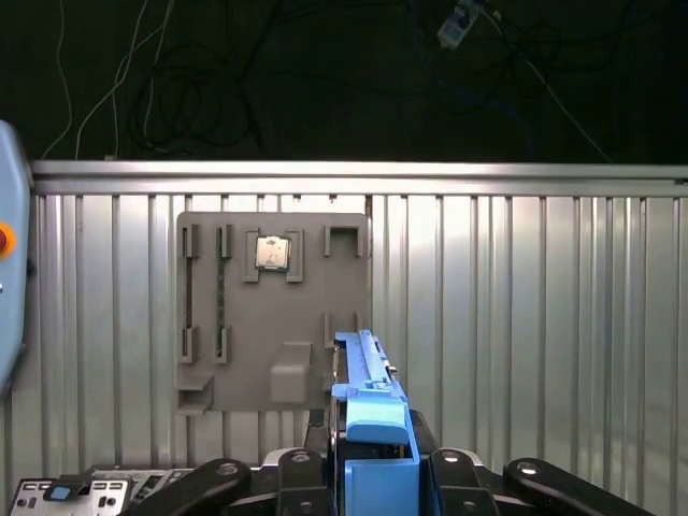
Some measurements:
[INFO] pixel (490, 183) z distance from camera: 471 mm.
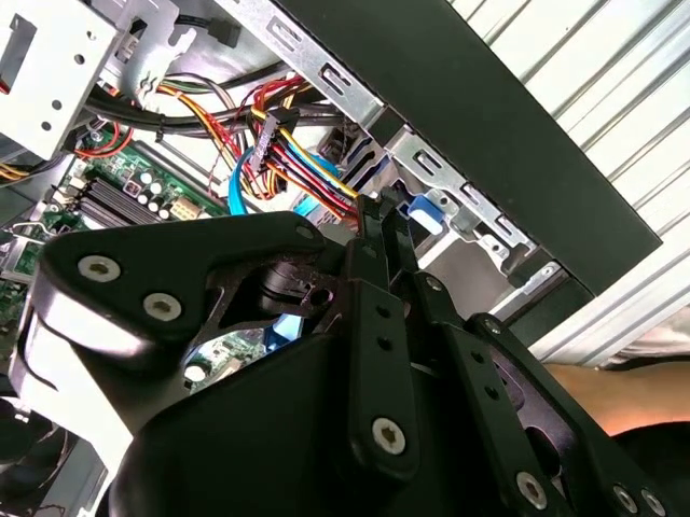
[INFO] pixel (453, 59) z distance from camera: 146 mm.
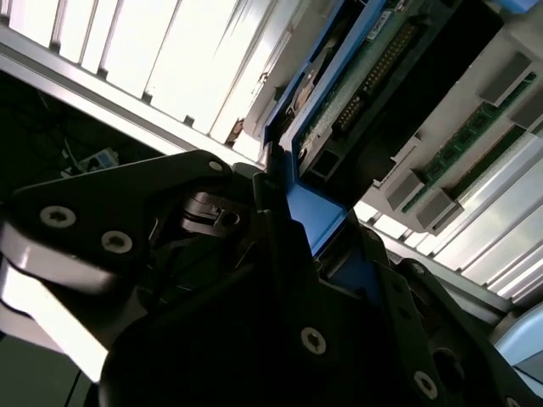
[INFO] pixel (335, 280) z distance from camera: 118 mm.
